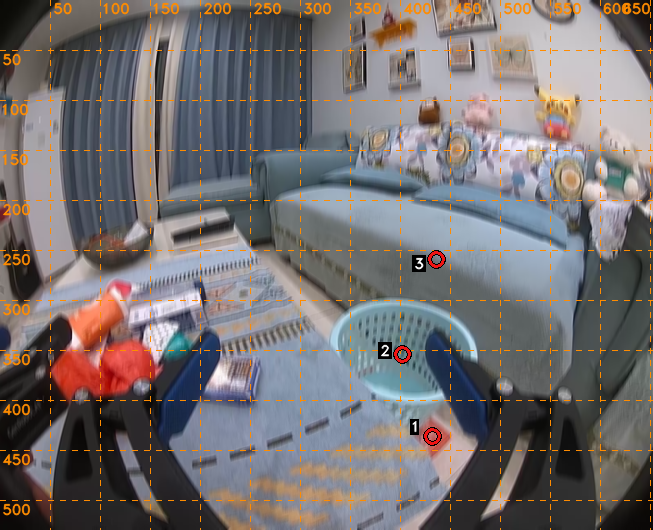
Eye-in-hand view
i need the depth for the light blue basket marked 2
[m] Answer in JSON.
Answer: {"value_m": 0.558}
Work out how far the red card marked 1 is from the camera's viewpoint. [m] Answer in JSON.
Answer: {"value_m": 0.444}
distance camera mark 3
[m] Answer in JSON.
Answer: {"value_m": 0.580}
